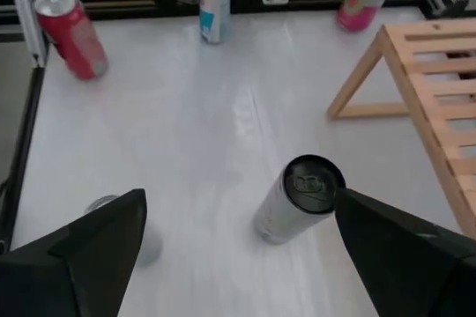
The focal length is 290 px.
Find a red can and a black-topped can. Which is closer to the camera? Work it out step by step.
Red can: pixel (63, 20), depth: about 37.8 cm
Black-topped can: pixel (299, 202), depth: about 24.2 cm
Depths: 24.2 < 37.8
Closer: black-topped can
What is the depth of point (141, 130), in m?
0.442
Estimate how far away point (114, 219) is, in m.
0.079
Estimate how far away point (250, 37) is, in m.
0.528
